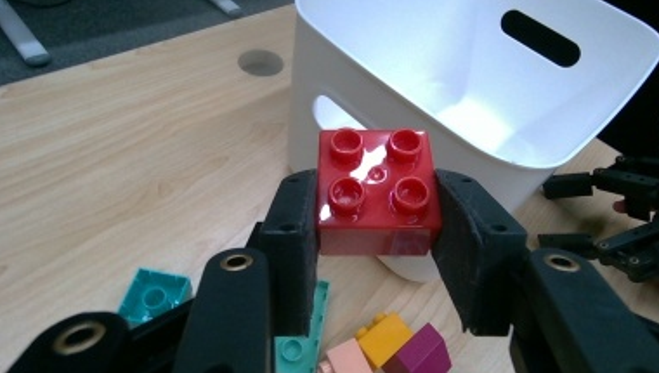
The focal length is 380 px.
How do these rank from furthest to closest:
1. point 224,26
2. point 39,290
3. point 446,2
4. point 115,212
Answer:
point 224,26 > point 446,2 > point 115,212 > point 39,290

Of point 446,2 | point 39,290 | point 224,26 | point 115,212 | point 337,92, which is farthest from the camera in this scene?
point 224,26

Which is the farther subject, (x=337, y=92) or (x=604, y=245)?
(x=604, y=245)

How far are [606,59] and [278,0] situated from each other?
1.74 m

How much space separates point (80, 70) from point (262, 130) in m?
0.18

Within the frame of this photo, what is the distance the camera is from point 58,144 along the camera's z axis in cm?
30.6

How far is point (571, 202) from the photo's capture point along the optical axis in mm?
369

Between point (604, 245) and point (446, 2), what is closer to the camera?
point (604, 245)

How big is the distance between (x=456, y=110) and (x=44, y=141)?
1.285 feet

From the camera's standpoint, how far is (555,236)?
0.995ft

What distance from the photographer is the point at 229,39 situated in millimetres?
435

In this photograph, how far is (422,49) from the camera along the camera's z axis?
38.4 cm

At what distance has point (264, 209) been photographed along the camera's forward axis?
302 millimetres

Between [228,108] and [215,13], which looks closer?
[228,108]

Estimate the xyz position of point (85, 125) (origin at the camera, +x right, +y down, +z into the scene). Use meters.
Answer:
(-0.208, -0.052, 0.323)

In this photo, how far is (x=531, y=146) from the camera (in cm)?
38.6

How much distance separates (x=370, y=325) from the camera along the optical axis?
0.763ft

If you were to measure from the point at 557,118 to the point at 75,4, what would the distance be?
1797mm

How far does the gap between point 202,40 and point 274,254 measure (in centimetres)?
41.4

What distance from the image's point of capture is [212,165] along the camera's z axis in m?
0.32

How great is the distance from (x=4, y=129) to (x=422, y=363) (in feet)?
1.18

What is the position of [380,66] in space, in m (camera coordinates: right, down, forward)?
(0.048, -0.113, 0.353)

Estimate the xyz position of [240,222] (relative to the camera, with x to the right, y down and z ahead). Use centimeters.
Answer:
(-6.8, 2.8, 29.1)
